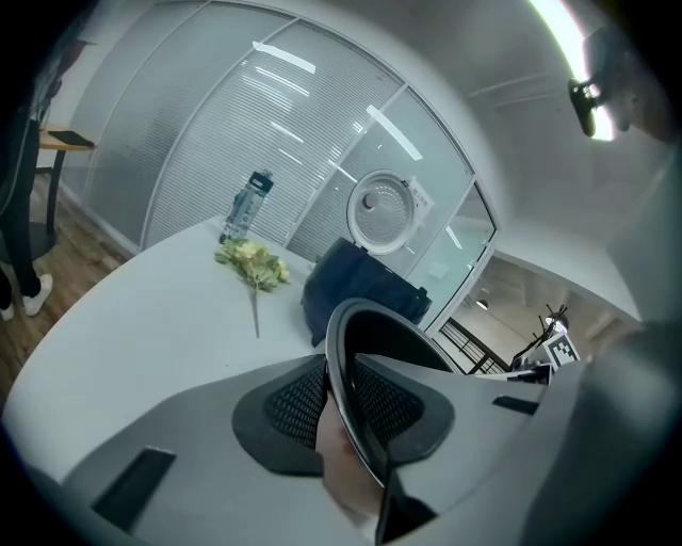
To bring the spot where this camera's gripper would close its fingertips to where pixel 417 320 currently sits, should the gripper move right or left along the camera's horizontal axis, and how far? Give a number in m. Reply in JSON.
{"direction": "right", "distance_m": 0.144}

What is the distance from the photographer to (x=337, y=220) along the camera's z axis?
1.145 meters

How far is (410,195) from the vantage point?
0.491 meters

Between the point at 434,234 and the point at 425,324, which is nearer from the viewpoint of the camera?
the point at 434,234

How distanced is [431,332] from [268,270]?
7.429ft

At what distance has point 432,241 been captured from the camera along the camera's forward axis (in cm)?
141.5

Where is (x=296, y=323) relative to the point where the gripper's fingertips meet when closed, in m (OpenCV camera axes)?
(-0.105, 0.055, 0.228)

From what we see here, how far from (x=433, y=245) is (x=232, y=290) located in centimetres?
162.2

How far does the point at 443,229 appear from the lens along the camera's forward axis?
1385mm

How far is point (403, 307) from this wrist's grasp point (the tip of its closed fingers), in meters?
0.190

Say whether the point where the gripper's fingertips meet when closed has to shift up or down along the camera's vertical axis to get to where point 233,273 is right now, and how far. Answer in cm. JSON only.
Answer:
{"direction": "up", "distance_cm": 5.5}

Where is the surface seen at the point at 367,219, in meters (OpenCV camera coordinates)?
(0.081, -0.170, 0.476)

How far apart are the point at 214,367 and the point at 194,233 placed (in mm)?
419

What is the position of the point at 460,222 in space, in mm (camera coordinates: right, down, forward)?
(1367, -592, 1539)

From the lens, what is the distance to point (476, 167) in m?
1.204

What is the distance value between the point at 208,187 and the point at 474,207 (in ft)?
8.400

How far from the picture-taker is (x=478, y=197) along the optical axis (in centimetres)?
143.9

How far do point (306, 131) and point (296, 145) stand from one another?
0.119 meters

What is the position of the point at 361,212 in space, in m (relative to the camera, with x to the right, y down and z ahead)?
(0.063, -0.184, 0.461)

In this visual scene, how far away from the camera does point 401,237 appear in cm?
54.9

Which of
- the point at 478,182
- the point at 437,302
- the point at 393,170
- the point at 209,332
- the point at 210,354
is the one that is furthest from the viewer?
the point at 437,302

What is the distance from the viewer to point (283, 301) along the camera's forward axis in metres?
0.384

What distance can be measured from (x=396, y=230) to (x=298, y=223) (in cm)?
76.0

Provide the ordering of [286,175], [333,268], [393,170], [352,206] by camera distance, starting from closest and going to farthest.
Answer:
[333,268] → [352,206] → [286,175] → [393,170]

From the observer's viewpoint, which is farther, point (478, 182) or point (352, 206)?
point (478, 182)

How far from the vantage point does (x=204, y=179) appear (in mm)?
794

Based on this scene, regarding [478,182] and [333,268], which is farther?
[478,182]
